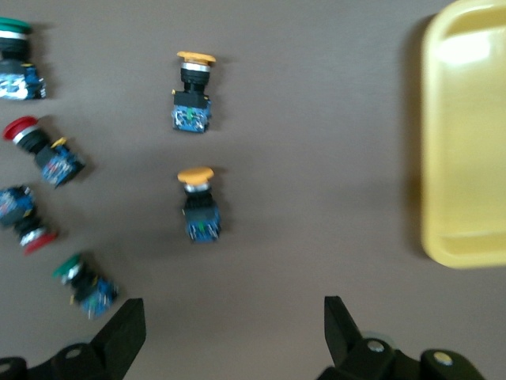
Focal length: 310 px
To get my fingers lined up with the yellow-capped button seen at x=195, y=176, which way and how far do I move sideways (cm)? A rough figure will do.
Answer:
left by 5
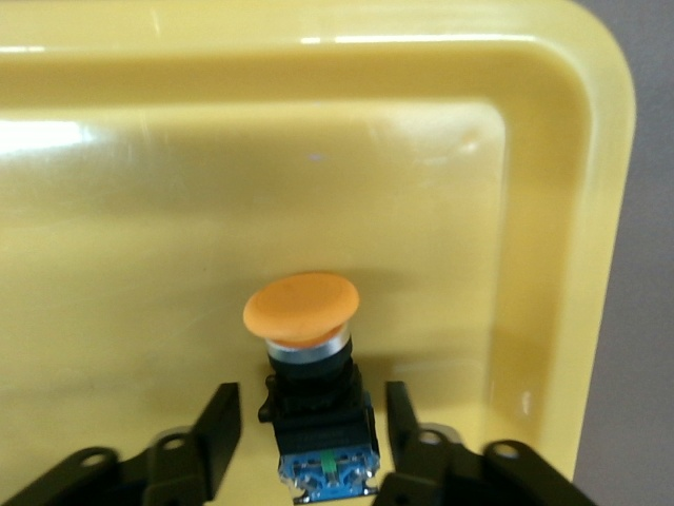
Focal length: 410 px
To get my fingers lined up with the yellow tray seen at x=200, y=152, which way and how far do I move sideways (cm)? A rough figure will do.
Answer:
left by 4
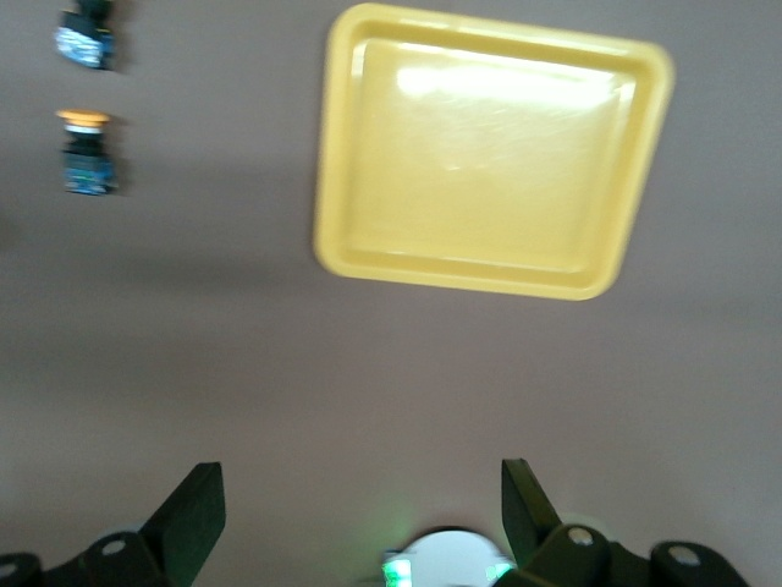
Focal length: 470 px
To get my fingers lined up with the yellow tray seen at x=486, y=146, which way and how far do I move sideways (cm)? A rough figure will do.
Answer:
right by 11
